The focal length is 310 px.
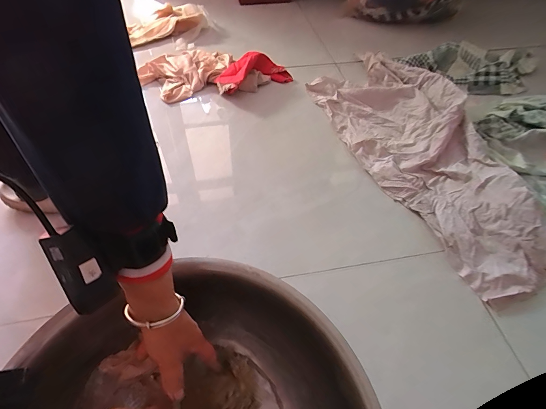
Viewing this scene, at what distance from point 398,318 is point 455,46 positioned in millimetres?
808

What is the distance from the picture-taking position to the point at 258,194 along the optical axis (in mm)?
582

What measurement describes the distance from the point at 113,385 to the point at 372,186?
20.63 inches

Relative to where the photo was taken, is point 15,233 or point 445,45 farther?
point 445,45

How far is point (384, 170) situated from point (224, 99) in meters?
0.414

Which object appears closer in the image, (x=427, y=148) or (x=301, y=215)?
(x=301, y=215)

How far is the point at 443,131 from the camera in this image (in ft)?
2.046

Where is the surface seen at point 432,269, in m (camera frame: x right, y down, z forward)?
(0.261, 0.108, 0.520)

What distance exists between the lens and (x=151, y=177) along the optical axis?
0.255 metres

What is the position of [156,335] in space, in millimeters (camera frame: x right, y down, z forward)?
(-118, 132, 301)

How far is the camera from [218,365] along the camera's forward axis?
374mm

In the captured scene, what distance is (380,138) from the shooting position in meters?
0.687

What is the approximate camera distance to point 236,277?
1.244ft

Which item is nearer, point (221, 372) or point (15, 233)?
point (221, 372)

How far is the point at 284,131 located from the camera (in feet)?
2.272

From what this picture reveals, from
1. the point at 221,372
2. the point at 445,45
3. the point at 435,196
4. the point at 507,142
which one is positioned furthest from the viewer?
the point at 445,45

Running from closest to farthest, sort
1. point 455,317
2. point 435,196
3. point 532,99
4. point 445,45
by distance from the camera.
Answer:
point 455,317
point 435,196
point 532,99
point 445,45

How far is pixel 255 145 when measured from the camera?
0.663 m

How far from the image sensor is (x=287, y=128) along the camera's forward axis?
0.700 metres

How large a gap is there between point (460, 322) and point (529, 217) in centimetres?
21.6

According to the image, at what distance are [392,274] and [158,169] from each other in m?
0.415

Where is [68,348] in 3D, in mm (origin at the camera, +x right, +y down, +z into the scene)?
(-241, 170, 346)

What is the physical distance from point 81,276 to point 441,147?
0.649 m
